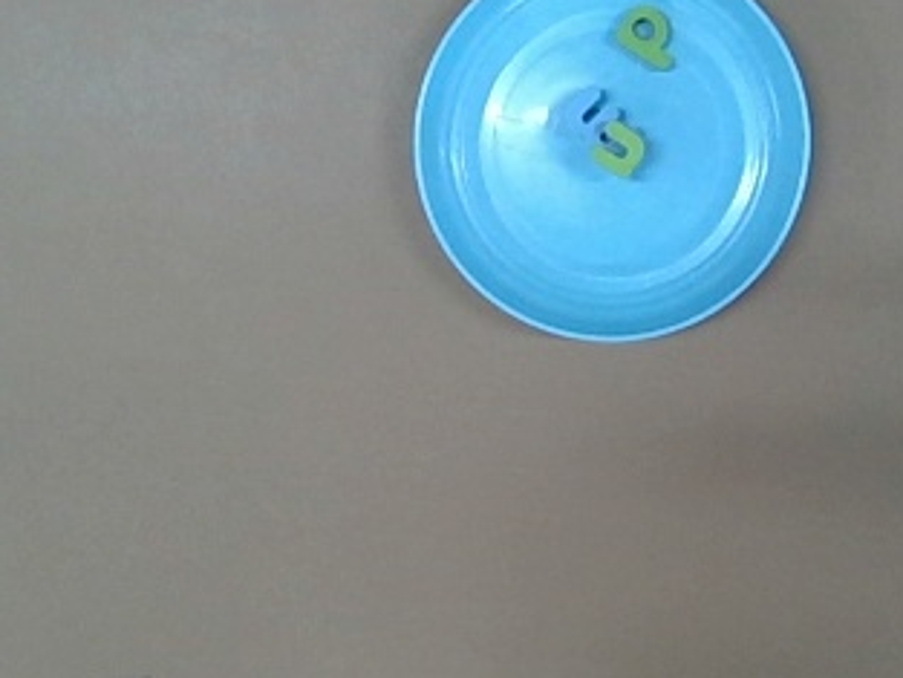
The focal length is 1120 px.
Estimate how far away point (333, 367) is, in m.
0.61
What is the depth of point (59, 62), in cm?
59.3
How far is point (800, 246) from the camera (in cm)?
59.6
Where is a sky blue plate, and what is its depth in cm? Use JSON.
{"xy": [491, 200], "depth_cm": 58.9}
